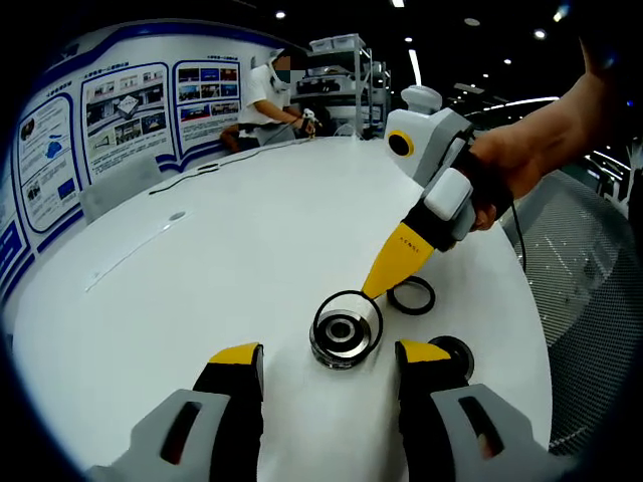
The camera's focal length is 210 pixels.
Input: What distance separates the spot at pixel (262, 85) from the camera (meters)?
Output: The depth is 1.071 m.
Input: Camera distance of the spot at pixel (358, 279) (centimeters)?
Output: Depth: 20.5 cm.
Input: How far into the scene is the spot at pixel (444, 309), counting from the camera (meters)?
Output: That's 0.164 m.
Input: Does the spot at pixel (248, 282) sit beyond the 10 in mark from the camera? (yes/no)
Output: no
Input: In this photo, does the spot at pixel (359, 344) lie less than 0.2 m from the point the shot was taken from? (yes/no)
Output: yes
